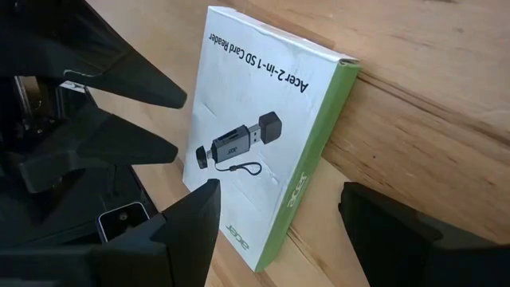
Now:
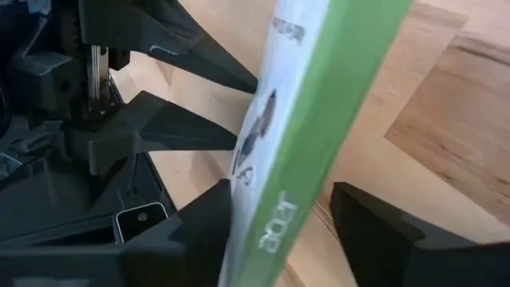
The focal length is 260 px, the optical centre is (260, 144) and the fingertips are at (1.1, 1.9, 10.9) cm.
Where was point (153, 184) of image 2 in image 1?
[133, 185]
